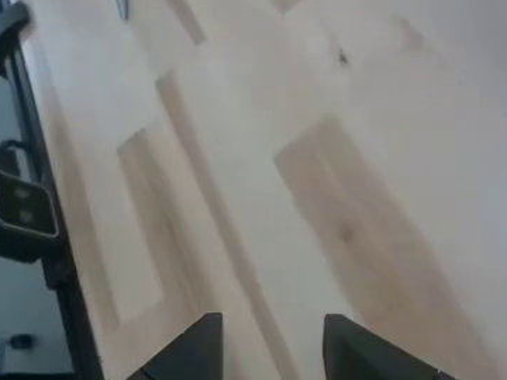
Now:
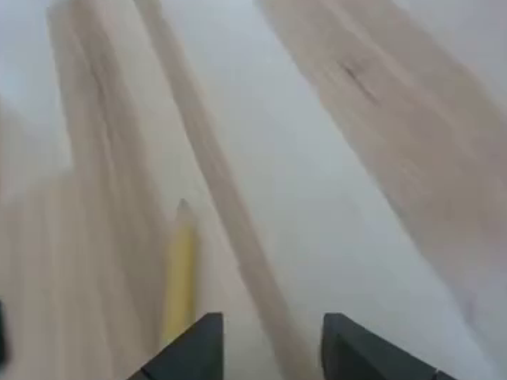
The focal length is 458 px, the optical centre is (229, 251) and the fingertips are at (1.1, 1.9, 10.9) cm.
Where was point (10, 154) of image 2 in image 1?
[118, 286]
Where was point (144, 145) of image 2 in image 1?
[211, 286]
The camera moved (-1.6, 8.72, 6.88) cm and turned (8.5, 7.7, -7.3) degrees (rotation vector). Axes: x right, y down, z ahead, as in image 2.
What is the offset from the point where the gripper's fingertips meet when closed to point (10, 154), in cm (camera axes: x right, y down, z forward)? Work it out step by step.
Match in image 1: (118, 286)
Lens distortion: small
With the camera's turn undone = (118, 286) rotated by (-8.5, -7.7, 7.3) degrees = (39, 339)
Disparity in y = 339 - 154 = 185 px
Pixels from centre = 339 - 251 = 88 px
Depth = (focal length * move down - pixels from centre * move ahead) / disparity = (458 * 8.72 - 88 * 6.88) / 185 = (3993.76 - 605.44) / 185 = 3388.32 / 185 = 18.3 cm
Right of the camera = (x - centre x) * depth / focal length = (10 - 229) * 18.3 / 458 = -8.8 cm
Down from the camera = (y - centre y) * depth / focal length = (154 - 251) * 18.3 / 458 = -3.9 cm
From the fingertips = (right, down, depth) - fingertips = (-8.8, -3.9, 18.3) - (1.1, 1.9, 10.9) = (-9.9, -5.8, 7.4) cm
Would closing now pinch that exact spot? no
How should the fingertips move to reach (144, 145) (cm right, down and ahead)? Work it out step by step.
Match in image 1: (211, 286)
Lens distortion: small
With the camera's turn undone = (211, 286) rotated by (-8.5, -7.7, 7.3) degrees = (139, 350)
Disparity in y = 350 - 145 = 205 px
Pixels from centre = 350 - 251 = 99 px
Depth = (focal length * move down - pixels from centre * move ahead) / disparity = (458 * 8.72 - 99 * 6.88) / 205 = (3993.76 - 681.12) / 205 = 3312.64 / 205 = 16.2 cm
Right of the camera = (x - centre x) * depth / focal length = (144 - 229) * 16.2 / 458 = -3.0 cm
Down from the camera = (y - centre y) * depth / focal length = (145 - 251) * 16.2 / 458 = -3.7 cm
From the fingertips = (right, down, depth) - fingertips = (-3.0, -3.7, 16.2) - (1.1, 1.9, 10.9) = (-4.1, -5.6, 5.3) cm
Would closing now pinch that exact spot? no
